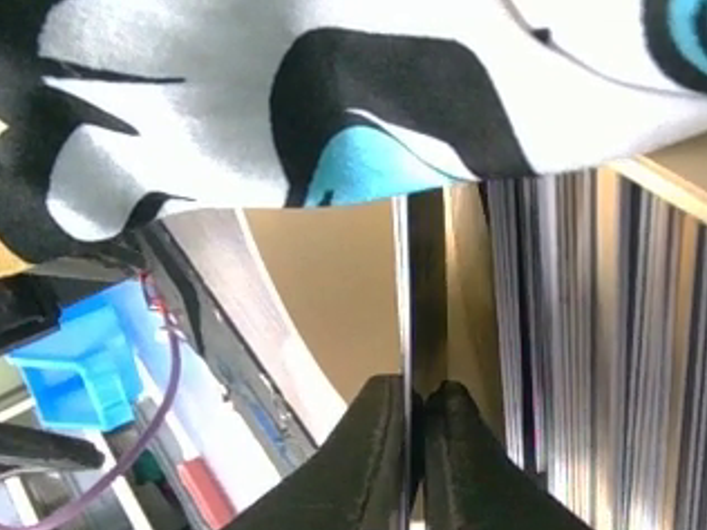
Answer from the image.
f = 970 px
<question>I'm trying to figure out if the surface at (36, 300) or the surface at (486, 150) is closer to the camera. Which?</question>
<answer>The surface at (486, 150)</answer>
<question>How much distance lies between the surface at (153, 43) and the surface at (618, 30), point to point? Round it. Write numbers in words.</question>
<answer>Four centimetres</answer>
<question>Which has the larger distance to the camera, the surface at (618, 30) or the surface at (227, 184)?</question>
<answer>The surface at (227, 184)</answer>
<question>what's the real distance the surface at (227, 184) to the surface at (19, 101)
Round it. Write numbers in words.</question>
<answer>Two centimetres</answer>
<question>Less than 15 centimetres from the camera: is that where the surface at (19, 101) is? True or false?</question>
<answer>True</answer>
